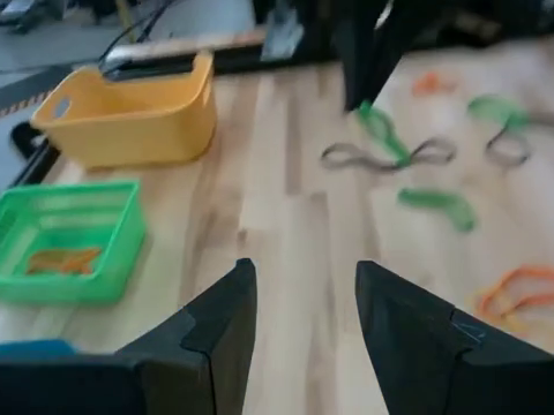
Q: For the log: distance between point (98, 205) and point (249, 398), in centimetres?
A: 24.1 centimetres.
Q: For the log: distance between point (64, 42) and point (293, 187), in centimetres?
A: 366.9 centimetres.
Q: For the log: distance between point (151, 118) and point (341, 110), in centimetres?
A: 23.7 centimetres.
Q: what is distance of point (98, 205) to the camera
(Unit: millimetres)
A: 376 millimetres.
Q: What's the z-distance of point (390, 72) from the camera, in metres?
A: 0.245 metres.
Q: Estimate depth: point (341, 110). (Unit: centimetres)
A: 48.7 centimetres.
